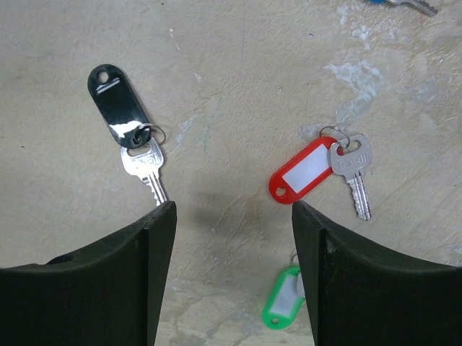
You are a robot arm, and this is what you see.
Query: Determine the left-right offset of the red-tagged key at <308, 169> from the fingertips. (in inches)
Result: Close to 1.7 inches to the right.
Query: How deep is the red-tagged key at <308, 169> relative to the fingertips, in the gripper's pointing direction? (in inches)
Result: 0.9 inches ahead.
